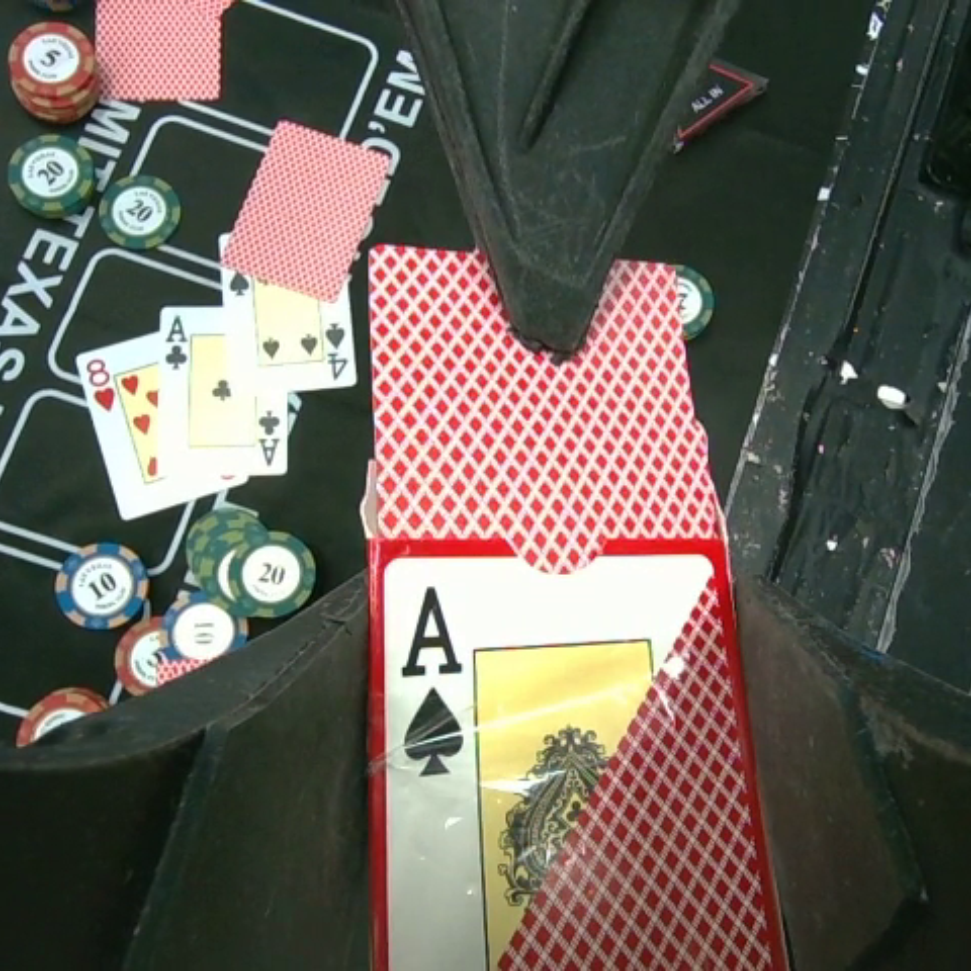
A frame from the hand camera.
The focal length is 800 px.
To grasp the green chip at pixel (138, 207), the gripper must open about 4.0 centimeters.
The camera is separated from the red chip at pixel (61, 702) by 35.5 centimeters.
